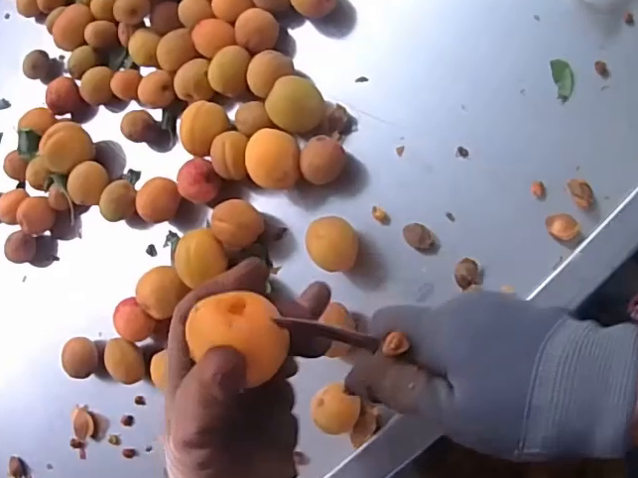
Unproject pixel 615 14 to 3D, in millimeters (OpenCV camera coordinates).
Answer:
(215, -166, 385)

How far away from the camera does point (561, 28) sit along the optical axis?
1.314 ft

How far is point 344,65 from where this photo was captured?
0.473 meters

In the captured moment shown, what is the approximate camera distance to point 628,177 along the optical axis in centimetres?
37.2

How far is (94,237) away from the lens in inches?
22.01

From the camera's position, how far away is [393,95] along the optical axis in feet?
1.473

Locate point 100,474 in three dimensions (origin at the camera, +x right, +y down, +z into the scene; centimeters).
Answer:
(-20.3, 21.6, 50.7)

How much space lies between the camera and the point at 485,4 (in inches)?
16.92

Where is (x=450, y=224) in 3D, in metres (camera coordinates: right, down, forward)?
(0.091, -0.010, 0.416)

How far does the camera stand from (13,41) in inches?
26.21

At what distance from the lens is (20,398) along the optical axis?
22.21 inches

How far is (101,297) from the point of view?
0.540 m
